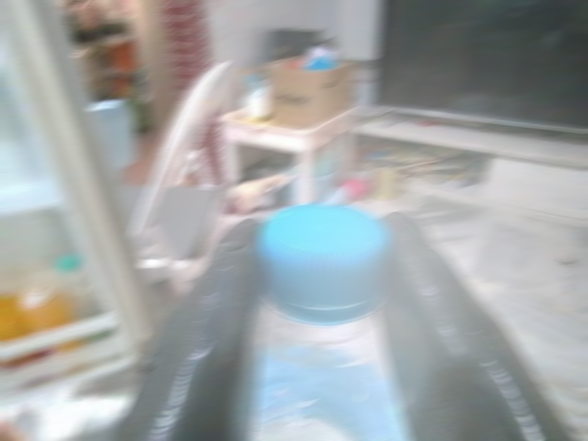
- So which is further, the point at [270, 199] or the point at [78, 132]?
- the point at [270, 199]
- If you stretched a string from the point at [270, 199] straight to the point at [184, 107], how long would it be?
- 38.0 inches
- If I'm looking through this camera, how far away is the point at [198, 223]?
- 35.1 inches
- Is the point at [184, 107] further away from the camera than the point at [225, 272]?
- yes
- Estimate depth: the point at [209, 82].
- 29.2 inches
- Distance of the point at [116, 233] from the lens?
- 24.6 inches
